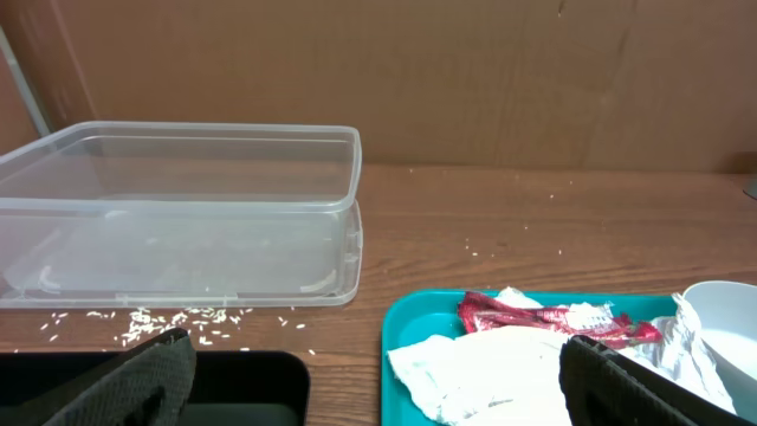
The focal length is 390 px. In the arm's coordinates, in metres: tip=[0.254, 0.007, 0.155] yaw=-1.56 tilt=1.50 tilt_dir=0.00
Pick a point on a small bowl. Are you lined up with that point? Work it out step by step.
Small bowl: pixel (722, 299)
Where the gripper would land if lowered straight down: below the image
Error right in the image ≈ 0.283 m
Error up in the image ≈ 0.166 m
Image right, in the arm's axes = (cos(yaw), sin(yaw)) = (cos(-1.56), sin(-1.56)) = (0.011, -1.000)
Image up, in the arm's axes = (-sin(yaw), cos(yaw)) = (1.000, 0.011)
Move = error right × image right + error up × image up = 0.283 × (0.011, -1.000) + 0.166 × (1.000, 0.011) = (0.169, -0.281) m
New position = tip + move = (0.254, 0.007) + (0.169, -0.281) = (0.423, -0.274) m
Length of the move = √(0.169² + (-0.281)²) = 0.328 m
Lined up (within 0.02 m)? 0.328 ≥ 0.02, so no
